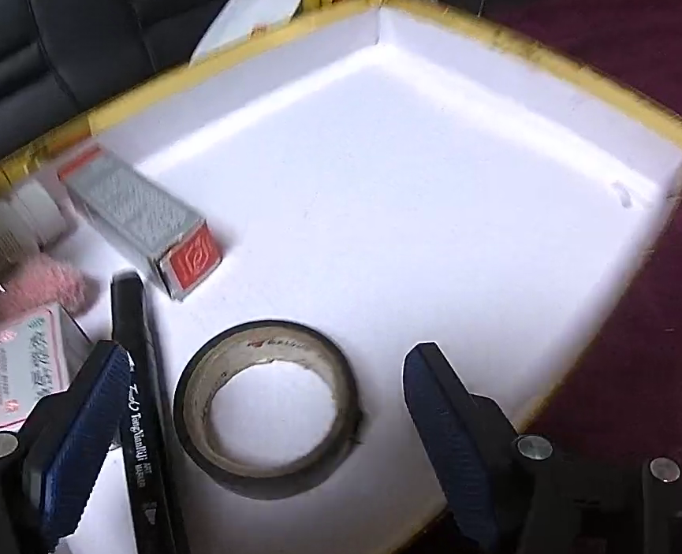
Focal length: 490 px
nearer to lens (the pink printed card pack at (27, 363) / the spot at pixel (61, 229)): The pink printed card pack at (27, 363)
farther object (the spot at pixel (575, 305) | the spot at pixel (584, 113)): The spot at pixel (584, 113)
the spot at pixel (422, 188) behind the spot at pixel (277, 316) (depth): 4 cm
